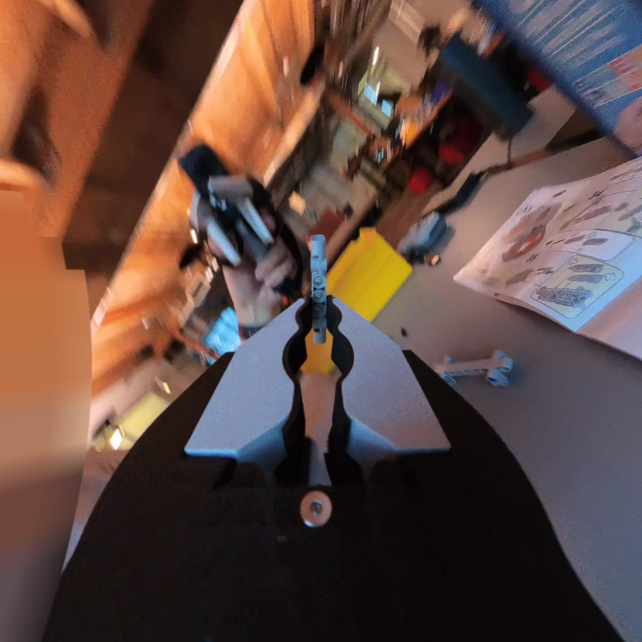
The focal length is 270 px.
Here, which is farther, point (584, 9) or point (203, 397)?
point (584, 9)

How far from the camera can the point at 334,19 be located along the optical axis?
4.448 meters

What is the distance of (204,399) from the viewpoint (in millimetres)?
77

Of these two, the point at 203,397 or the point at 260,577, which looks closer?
the point at 260,577

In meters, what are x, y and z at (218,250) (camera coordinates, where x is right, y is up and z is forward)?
(-0.106, 0.073, 0.277)

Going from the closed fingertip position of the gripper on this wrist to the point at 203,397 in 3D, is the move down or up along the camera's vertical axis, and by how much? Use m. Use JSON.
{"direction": "down", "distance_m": 0.035}

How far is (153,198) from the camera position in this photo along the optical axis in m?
3.265

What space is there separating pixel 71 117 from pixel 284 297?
339.1 cm

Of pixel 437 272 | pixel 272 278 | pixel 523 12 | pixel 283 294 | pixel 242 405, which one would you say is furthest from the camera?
pixel 437 272

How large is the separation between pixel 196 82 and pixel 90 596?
4.148 meters

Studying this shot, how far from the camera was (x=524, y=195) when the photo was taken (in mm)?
320

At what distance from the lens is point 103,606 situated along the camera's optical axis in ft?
0.130

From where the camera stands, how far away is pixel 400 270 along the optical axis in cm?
48.5

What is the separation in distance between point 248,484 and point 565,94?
29.5 centimetres

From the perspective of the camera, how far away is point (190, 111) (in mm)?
3062

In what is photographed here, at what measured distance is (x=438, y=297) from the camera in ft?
1.158

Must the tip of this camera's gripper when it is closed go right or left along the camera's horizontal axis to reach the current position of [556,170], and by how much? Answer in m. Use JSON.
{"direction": "right", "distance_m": 0.260}

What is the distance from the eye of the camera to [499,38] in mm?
1580

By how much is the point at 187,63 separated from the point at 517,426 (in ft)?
13.008

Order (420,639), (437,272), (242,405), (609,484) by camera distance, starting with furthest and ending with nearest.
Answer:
1. (437,272)
2. (609,484)
3. (242,405)
4. (420,639)

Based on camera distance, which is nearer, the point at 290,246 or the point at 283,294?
the point at 290,246

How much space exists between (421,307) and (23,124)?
12.328 ft

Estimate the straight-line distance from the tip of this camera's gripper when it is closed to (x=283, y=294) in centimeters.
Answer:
18.0

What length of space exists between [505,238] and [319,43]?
132.47 inches

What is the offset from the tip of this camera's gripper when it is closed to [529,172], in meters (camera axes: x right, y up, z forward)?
(0.267, 0.176, 0.190)

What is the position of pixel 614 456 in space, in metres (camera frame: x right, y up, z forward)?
(0.135, -0.062, 0.124)

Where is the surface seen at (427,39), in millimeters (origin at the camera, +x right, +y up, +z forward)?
(1220, 3229, 3095)
